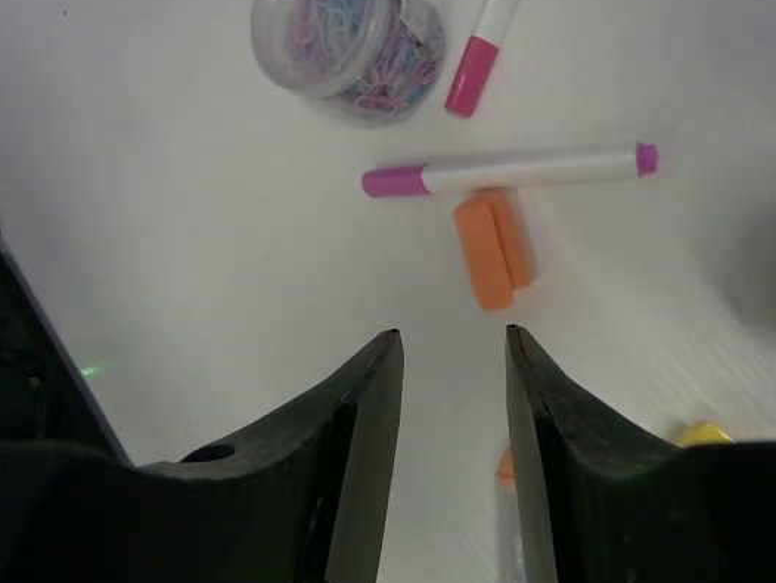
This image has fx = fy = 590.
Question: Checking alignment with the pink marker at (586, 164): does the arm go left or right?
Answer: My answer: right.

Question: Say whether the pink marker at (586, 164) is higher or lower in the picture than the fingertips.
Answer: In the picture, the pink marker at (586, 164) appears higher than the fingertips.

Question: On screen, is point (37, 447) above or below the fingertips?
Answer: In the frame, point (37, 447) is below the fingertips.

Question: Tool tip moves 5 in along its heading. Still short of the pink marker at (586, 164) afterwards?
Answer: Nope.

